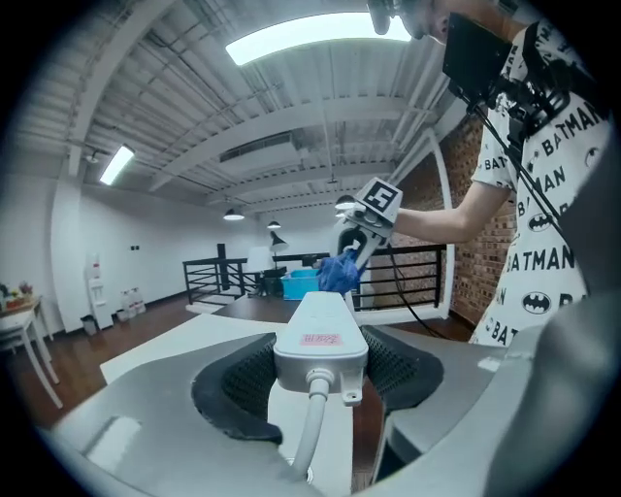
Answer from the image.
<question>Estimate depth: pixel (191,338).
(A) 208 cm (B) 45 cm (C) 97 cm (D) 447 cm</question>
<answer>B</answer>
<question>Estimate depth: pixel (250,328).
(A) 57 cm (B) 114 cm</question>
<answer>A</answer>
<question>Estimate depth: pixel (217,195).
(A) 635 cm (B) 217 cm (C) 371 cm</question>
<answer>C</answer>
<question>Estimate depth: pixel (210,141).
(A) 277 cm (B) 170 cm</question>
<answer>B</answer>
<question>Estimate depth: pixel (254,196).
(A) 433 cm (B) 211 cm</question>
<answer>A</answer>
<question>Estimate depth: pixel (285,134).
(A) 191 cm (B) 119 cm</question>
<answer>A</answer>
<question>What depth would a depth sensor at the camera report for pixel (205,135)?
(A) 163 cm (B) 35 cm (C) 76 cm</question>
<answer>A</answer>
